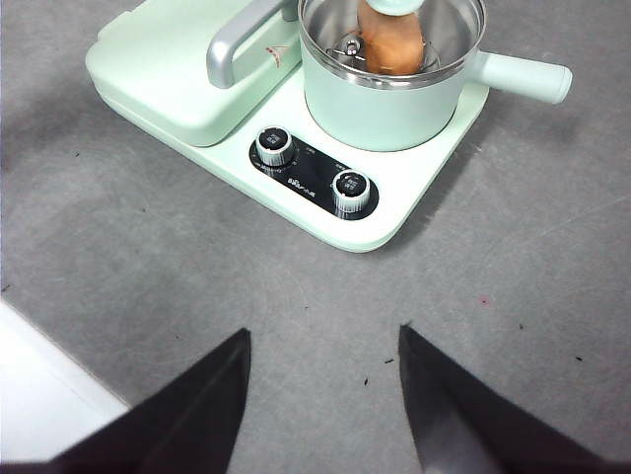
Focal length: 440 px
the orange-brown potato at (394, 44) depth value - 0.373 meters
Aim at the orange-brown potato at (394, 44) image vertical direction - up
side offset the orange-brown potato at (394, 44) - right: 0.059 meters
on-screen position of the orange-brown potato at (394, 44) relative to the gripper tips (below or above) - above
